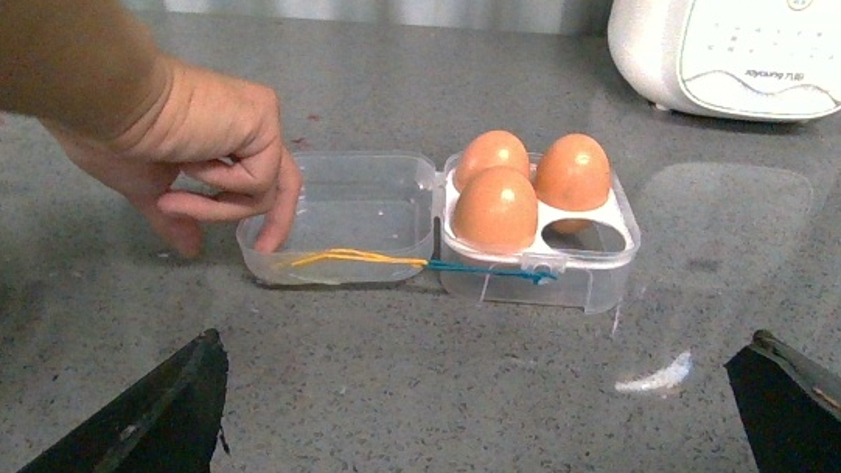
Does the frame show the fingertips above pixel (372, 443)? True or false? true
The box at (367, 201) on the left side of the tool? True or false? true
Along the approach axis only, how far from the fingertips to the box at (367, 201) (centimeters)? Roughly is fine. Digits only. 28
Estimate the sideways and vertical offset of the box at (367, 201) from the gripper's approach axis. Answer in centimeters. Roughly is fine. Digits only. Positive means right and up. [-4, -12]
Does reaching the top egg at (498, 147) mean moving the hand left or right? right
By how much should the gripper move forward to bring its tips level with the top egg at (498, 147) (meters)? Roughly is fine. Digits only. 0.24
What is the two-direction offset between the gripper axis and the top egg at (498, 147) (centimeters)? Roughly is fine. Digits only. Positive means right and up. [3, -6]
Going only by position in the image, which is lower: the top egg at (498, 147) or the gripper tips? the gripper tips
